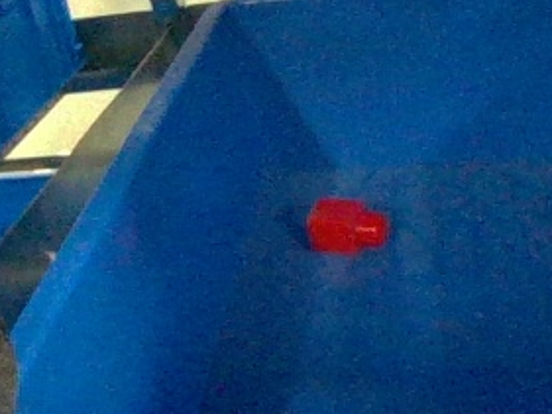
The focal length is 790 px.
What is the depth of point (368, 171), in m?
0.709
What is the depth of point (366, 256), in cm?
61.9
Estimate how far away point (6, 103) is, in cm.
95.3
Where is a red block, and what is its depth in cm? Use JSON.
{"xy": [346, 226], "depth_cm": 61.9}
